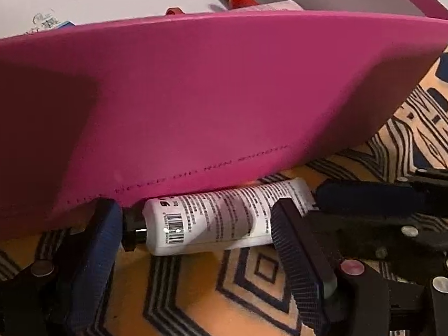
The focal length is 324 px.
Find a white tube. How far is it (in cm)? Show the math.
Location: (223, 216)
Opposite edges: (215, 192), (225, 250)
Size in the image = √((225 - 215)² + (250 - 192)²) = 59 px
Physical size ≈ 2.5 cm
Distance = focal length × physical size / size in the image = 324 × 2.5 / 59 = 13.7 cm
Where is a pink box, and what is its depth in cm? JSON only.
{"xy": [143, 110], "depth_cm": 8.8}
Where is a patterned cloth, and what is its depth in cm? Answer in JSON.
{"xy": [196, 330], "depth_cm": 11.5}
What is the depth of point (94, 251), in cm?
8.6
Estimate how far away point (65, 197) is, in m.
0.111
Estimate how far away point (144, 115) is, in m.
0.090
